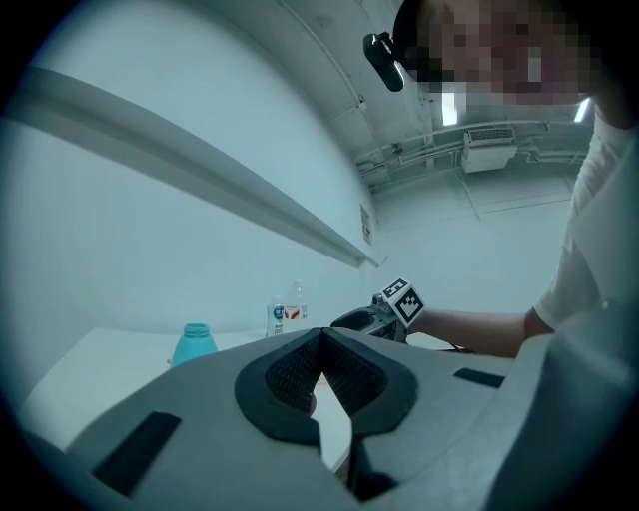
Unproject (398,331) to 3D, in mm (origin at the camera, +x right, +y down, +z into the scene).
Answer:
(154, 148, 255)

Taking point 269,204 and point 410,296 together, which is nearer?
point 410,296

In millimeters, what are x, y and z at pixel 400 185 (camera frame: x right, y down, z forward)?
(1598, -1385, 2593)

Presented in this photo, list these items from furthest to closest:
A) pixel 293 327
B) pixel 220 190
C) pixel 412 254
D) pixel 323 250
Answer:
pixel 412 254, pixel 323 250, pixel 220 190, pixel 293 327

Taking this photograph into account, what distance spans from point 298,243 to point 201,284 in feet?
2.198

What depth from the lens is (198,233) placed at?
53.8 cm

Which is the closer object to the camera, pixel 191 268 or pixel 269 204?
pixel 191 268

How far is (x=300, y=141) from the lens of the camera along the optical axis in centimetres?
99.1

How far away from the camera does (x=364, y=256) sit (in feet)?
6.419

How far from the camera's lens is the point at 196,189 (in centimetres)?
53.4

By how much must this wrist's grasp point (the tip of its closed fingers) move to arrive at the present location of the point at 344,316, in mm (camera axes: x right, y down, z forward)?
(55, 98, 244)

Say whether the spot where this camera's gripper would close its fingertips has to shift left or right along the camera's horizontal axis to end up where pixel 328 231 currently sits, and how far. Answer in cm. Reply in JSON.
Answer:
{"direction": "right", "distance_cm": 7.4}

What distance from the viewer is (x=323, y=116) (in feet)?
4.877

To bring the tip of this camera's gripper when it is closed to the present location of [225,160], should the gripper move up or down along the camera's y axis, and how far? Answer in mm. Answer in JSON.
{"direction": "up", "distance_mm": 479}

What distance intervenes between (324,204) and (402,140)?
1.851m

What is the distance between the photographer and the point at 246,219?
0.745 meters

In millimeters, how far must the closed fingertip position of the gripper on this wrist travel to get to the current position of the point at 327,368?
33

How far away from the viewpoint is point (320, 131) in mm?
1331

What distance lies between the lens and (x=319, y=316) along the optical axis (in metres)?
1.156

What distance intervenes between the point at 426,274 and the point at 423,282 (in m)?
0.135

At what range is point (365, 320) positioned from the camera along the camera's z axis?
0.331 meters

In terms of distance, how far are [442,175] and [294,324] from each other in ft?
11.204

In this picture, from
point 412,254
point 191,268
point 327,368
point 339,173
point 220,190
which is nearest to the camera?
point 327,368

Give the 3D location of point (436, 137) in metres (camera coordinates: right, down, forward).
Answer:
(1.930, -1.950, 1.715)

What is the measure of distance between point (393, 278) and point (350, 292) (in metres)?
1.085

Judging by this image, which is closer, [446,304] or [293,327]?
[293,327]

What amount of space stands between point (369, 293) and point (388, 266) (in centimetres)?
70.0
